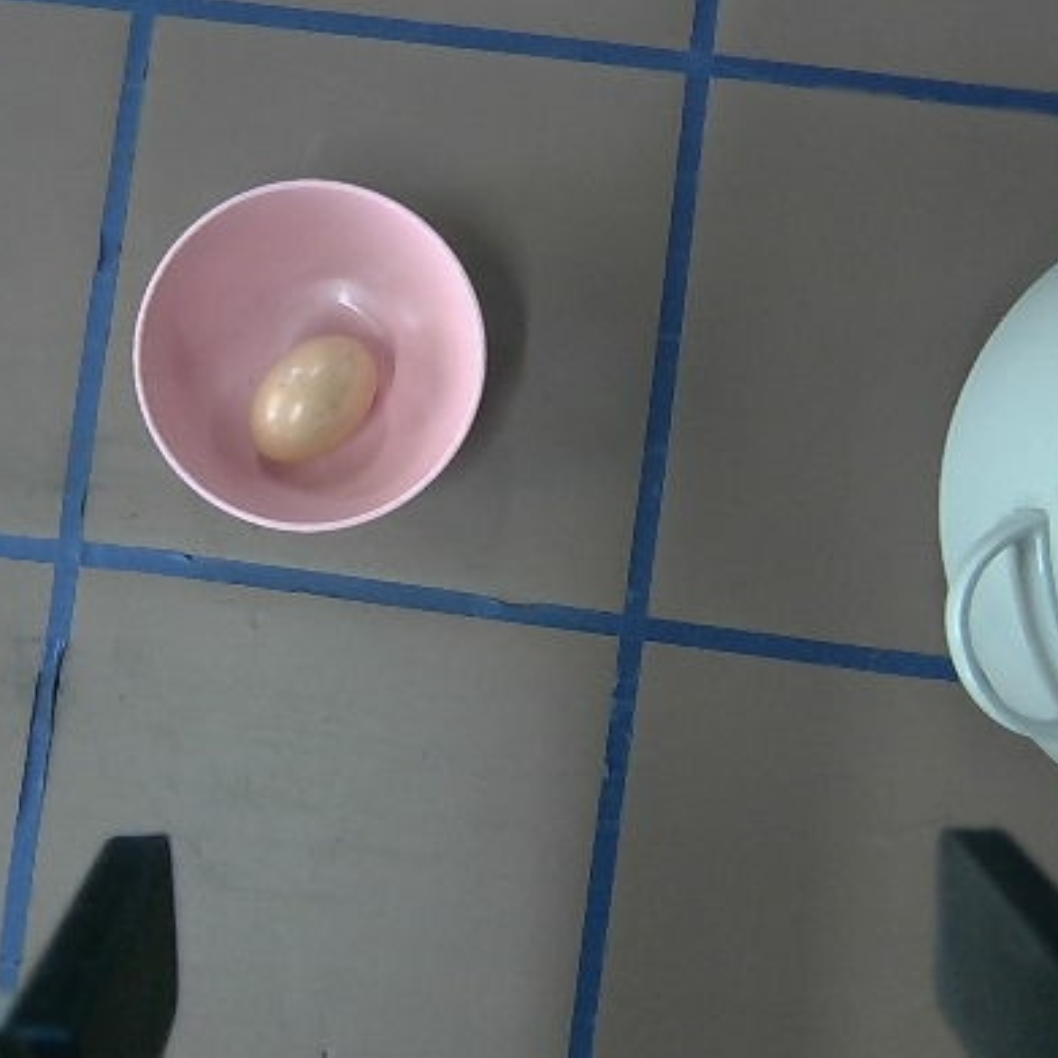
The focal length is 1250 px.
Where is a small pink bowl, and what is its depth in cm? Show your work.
Location: (309, 258)
Edge pixels: (185, 480), (434, 231)
Span in the image = sqrt((434 - 185)**2 + (480 - 231)**2) = 352 px
True span ~ 13.5 cm
Depth = focal length * true span / span in the image = 1250 * 13.5 / 352 = 47.9 cm
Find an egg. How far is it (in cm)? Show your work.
Location: (315, 396)
Edge pixels: (260, 452), (365, 347)
Span in the image = sqrt((365 - 260)**2 + (452 - 347)**2) = 148 px
True span ~ 6.0 cm
Depth = focal length * true span / span in the image = 1250 * 6.0 / 148 = 50.7 cm
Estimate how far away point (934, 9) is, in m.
0.53
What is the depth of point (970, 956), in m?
0.14
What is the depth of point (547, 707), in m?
0.52
